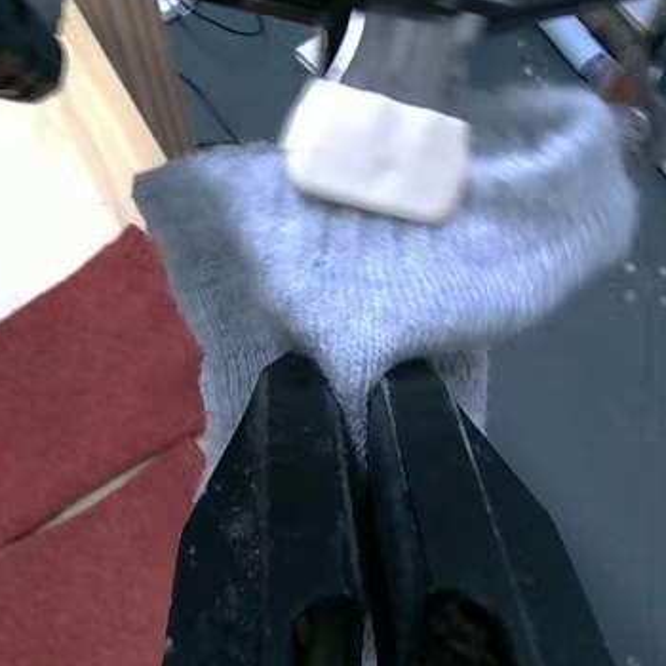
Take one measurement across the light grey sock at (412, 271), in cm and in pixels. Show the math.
Physical size: about 6.7 cm
Edge pixels: (189, 321), (637, 221)
Apparent size = sqrt((637 - 189)^2 + (321 - 221)^2) = 459 px
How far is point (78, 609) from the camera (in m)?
0.248
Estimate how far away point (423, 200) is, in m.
0.090
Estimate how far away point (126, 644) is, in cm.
24.1
